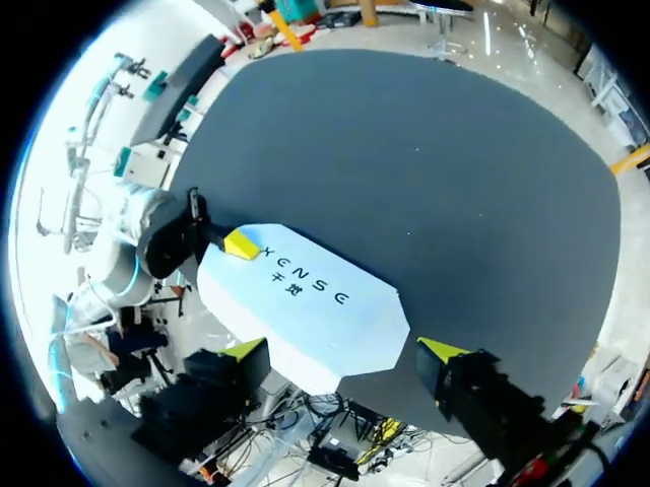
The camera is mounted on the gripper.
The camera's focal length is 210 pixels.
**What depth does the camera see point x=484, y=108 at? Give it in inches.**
Close to 9.6 inches.

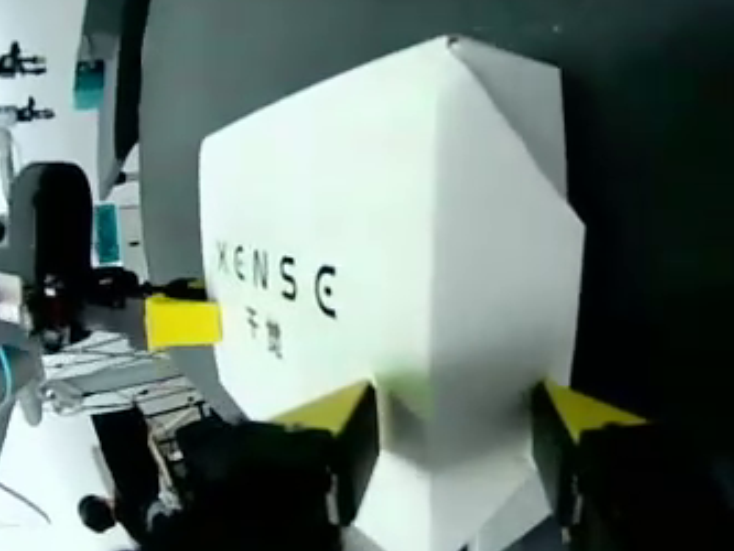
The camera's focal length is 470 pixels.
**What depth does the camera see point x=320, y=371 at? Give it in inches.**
Close to 5.7 inches.

